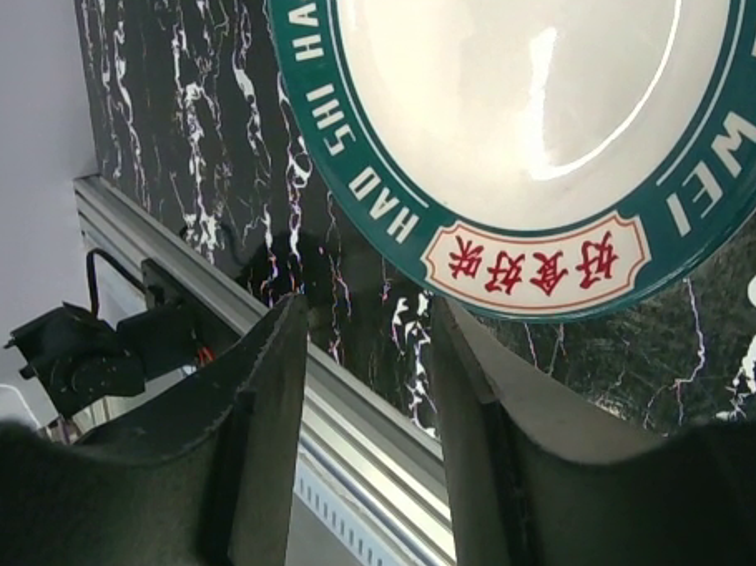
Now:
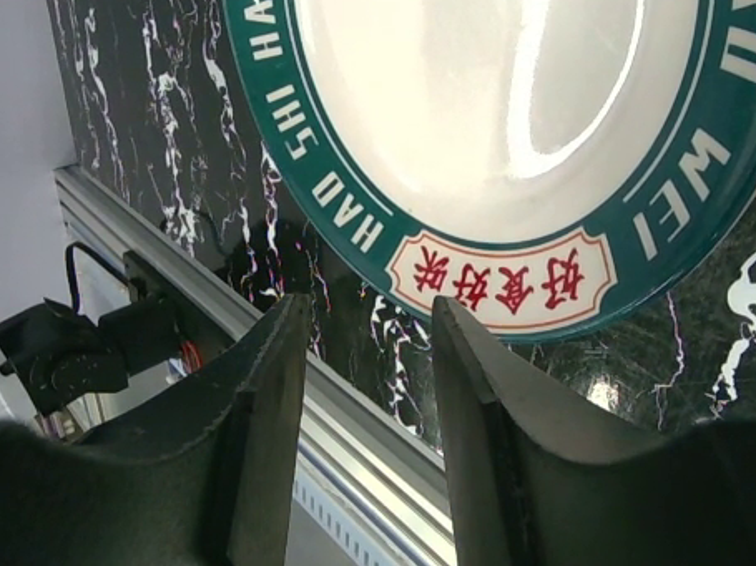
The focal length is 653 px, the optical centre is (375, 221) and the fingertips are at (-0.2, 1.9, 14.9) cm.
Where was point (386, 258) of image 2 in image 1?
[421, 247]
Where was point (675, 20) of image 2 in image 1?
[709, 13]
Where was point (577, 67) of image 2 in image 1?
[613, 60]
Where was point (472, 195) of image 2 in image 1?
[507, 185]
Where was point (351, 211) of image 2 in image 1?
[387, 204]
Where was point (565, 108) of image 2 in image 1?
[601, 99]
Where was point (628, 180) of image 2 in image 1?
[662, 164]
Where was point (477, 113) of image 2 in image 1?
[513, 108]
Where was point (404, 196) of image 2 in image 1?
[440, 189]
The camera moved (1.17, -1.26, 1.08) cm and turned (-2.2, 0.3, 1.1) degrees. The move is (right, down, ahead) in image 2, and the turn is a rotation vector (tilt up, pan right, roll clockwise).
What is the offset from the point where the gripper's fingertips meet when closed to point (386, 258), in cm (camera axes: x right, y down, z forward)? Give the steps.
Match in image 1: (421, 247)
Lens distortion: small
With the camera's turn undone = (421, 247) rotated by (2.2, -0.3, -1.1) degrees = (418, 221)
Shift in y = 221 - 258 = -37 px
Pixels from centre = 221 - 221 = 0 px
Depth = (focal length · move down - pixels from centre · move ahead) / shift = (653 · (-1.26) - 0 · 1.08) / (-37) = (-822.78 - 0) / (-37) = -822.78 / (-37) = 22.2 cm
Right of the camera = (x - centre x) · depth / focal length = (386 - 375) · 22.2 / 653 = 0.4 cm
Down from the camera = (y - centre y) · depth / focal length = (258 - 221) · 22.2 / 653 = 1.3 cm
From the fingertips = (right, down, depth) - fingertips = (0.4, 1.3, 22.2) - (-0.2, 1.9, 14.9) = (0.6, -0.6, 7.3) cm
Between the fingers? no
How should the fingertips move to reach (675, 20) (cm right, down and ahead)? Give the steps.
Match in image 1: (709, 13)
Lens distortion: small
With the camera's turn undone = (709, 13) rotated by (2.2, -0.3, -1.1) degrees = (705, -21)
Shift in y = -21 - 20 = -41 px
Pixels from centre = -21 - 221 = -242 px
Depth = (focal length · move down - pixels from centre · move ahead) / shift = (653 · (-1.26) - (-242) · 1.08) / (-41) = (-822.78 - (-261.36)) / (-41) = -561.42 / (-41) = 13.7 cm
Right of the camera = (x - centre x) · depth / focal length = (675 - 375) · 13.7 / 653 = 6.3 cm
Down from the camera = (y - centre y) · depth / focal length = (20 - 221) · 13.7 / 653 = -4.2 cm
From the fingertips = (right, down, depth) - fingertips = (6.3, -4.2, 13.7) - (-0.2, 1.9, 14.9) = (6.5, -6.1, -1.2) cm
Between the fingers? no
